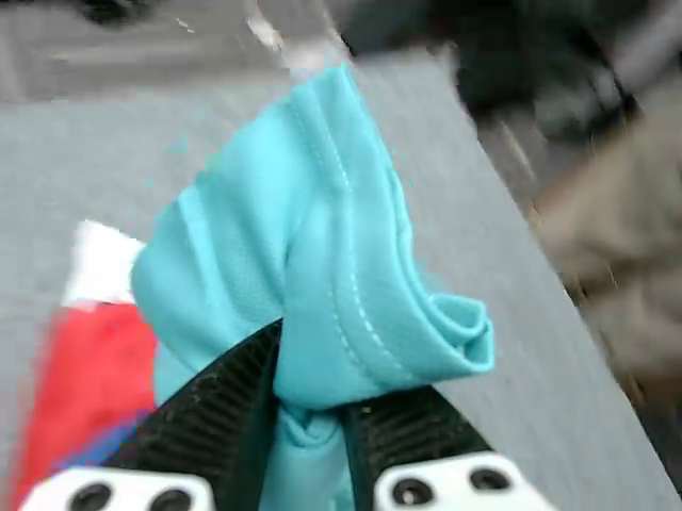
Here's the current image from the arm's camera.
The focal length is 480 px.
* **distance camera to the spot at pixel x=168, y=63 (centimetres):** 107.2
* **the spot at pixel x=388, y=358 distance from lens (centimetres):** 9.3
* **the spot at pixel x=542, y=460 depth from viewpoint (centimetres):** 36.6
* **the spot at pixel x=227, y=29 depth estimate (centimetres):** 115.7
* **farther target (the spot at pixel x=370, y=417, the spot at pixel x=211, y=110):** spot at pixel x=211, y=110
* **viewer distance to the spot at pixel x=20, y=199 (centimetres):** 34.5
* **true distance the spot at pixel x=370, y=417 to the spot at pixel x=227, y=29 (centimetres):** 122.7
